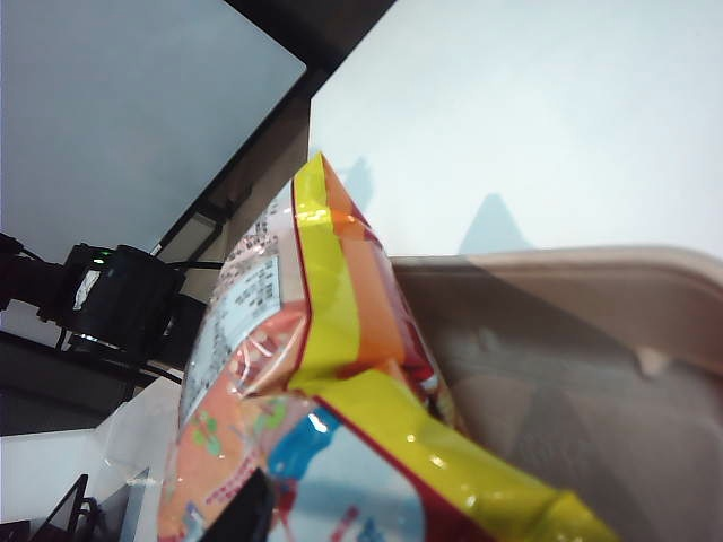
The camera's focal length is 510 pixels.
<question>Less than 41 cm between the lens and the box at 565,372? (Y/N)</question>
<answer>Y</answer>
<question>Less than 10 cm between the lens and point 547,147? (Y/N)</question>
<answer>N</answer>
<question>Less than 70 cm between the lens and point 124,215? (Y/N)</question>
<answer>N</answer>
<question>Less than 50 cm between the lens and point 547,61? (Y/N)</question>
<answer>Y</answer>
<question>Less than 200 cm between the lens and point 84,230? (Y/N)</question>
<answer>Y</answer>
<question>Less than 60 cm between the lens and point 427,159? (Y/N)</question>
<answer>Y</answer>
